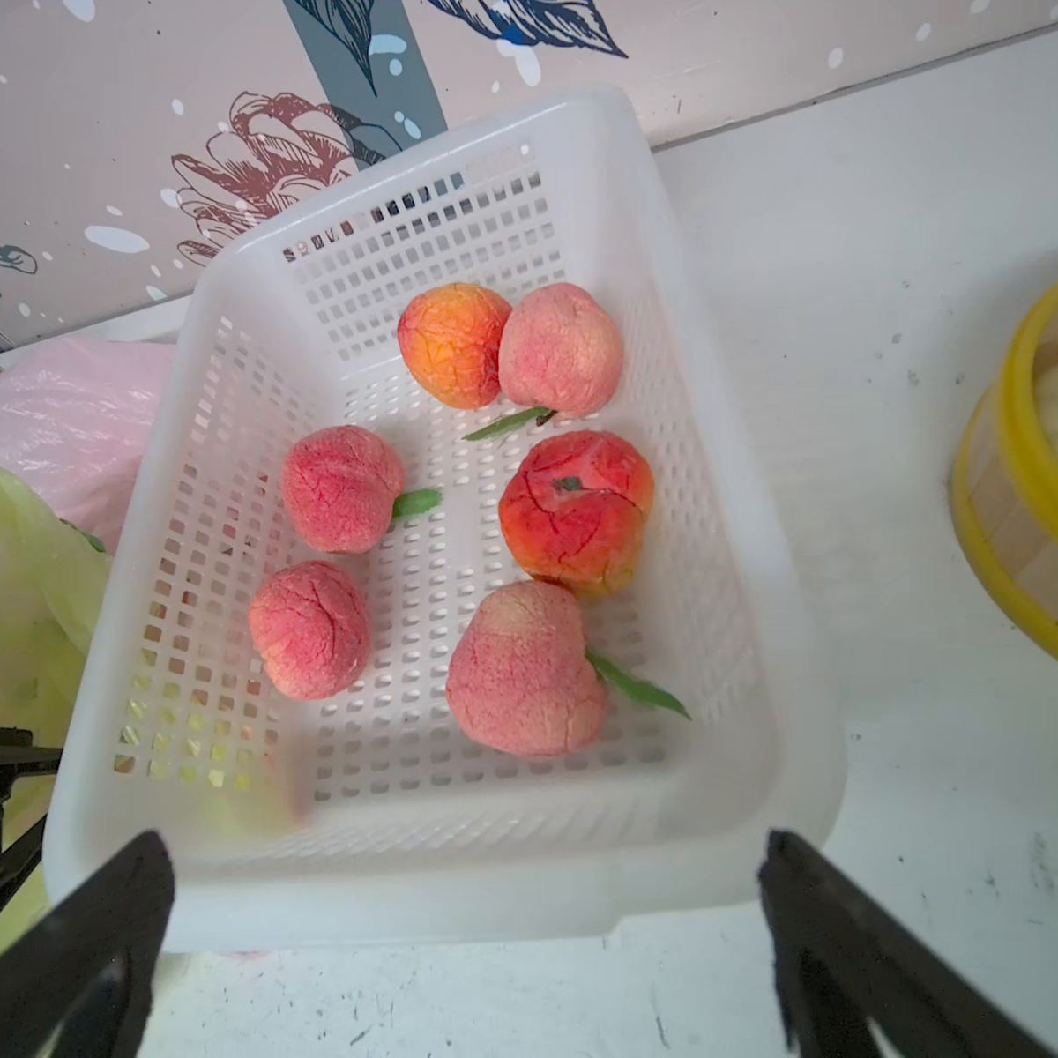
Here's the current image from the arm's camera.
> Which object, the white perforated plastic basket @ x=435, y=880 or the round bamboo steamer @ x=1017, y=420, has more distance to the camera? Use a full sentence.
Given the white perforated plastic basket @ x=435, y=880 and the round bamboo steamer @ x=1017, y=420, the farther one from the lens is the round bamboo steamer.
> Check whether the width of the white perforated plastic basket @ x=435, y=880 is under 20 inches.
yes
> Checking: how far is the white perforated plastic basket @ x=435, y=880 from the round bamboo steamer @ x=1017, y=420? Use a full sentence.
Between the white perforated plastic basket @ x=435, y=880 and the round bamboo steamer @ x=1017, y=420, the distance is 23.4 centimetres.
